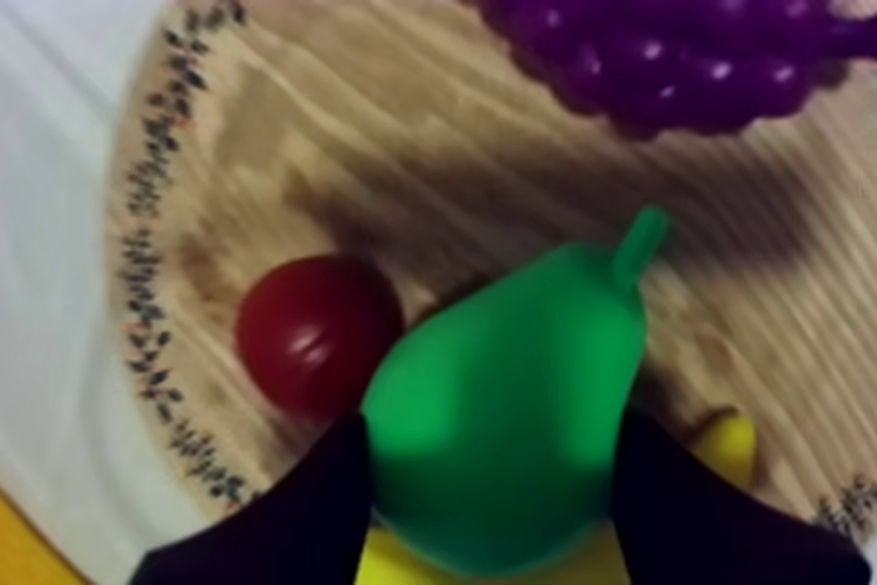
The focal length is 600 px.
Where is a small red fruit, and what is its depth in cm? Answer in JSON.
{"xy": [317, 319], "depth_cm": 16.2}
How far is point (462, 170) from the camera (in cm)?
19.3
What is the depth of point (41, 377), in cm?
26.3
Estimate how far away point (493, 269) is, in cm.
19.5
